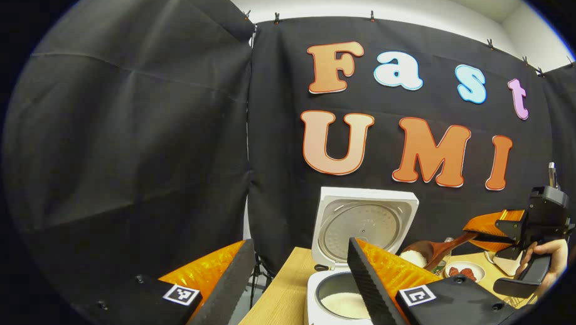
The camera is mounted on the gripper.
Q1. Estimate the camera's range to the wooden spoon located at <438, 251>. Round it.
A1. 21 cm

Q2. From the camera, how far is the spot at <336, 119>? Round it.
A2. 87 cm

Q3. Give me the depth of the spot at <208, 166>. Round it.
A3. 76 cm

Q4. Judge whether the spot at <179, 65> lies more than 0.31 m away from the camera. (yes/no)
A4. yes

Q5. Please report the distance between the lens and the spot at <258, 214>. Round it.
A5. 102 cm

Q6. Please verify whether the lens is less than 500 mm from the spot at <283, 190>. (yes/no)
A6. no

